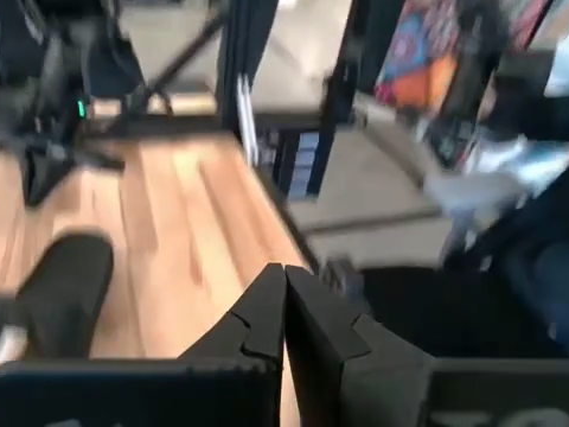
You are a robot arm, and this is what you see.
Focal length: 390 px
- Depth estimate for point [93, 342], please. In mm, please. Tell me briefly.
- From the lens, point [93, 342] is about 366 mm away.
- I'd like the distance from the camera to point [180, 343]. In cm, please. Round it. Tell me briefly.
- From where the picture was taken, point [180, 343] is about 39 cm away.
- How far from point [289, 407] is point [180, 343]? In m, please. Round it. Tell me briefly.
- Going straight from point [180, 343] to point [289, 407] covers 0.13 m.
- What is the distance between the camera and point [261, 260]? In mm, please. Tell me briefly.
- The camera sees point [261, 260] at a depth of 506 mm.
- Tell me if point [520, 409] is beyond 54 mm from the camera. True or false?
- False
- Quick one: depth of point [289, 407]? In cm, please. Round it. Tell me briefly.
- The estimated depth of point [289, 407] from the camera is 36 cm.
